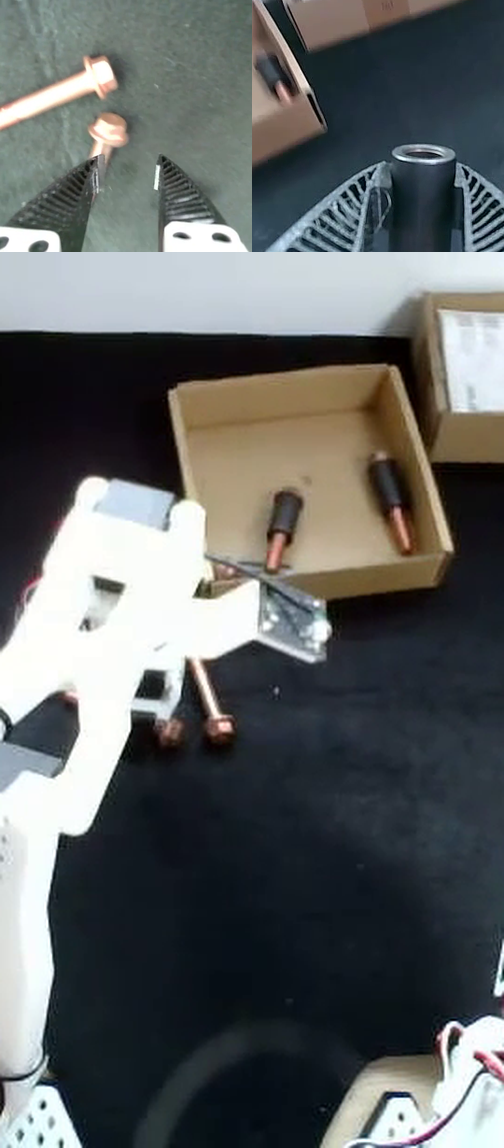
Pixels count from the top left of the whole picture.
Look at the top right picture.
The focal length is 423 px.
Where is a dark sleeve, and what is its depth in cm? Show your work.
Location: (422, 218)
Edge pixels: (391, 211), (454, 212)
Apparent span = √((454 - 391)² + (212 - 211)²) = 63 px
True span ≈ 1.9 cm
Distance = focal length · true span / apparent span = 423 · 1.9 / 63 = 12.8 cm
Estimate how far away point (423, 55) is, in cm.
38.4
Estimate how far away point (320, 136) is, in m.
0.330
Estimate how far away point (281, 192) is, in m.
0.299
